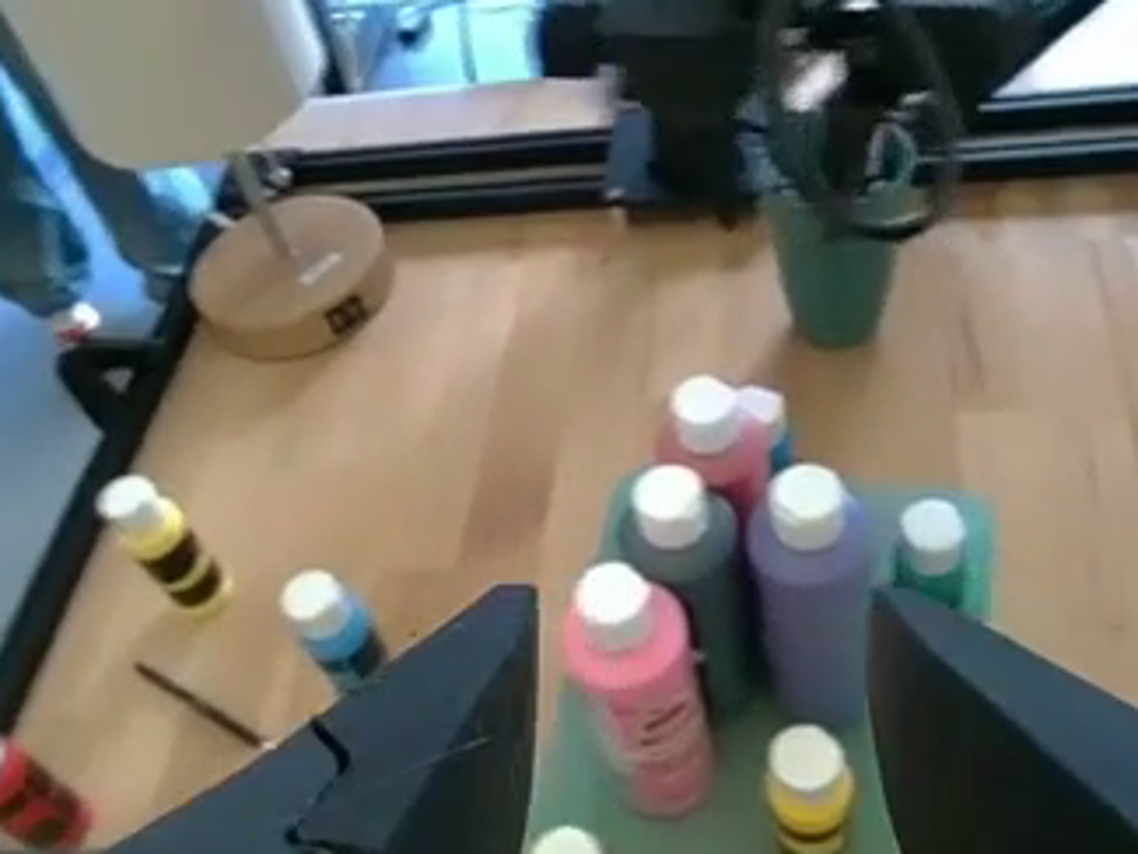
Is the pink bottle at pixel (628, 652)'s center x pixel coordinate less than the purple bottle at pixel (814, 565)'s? yes
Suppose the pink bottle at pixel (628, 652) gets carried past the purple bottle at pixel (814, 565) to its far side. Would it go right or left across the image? right
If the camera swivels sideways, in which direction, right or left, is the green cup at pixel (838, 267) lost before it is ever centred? left
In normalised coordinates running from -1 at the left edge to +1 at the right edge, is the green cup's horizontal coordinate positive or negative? positive
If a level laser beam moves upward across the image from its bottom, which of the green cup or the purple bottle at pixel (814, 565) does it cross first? the purple bottle
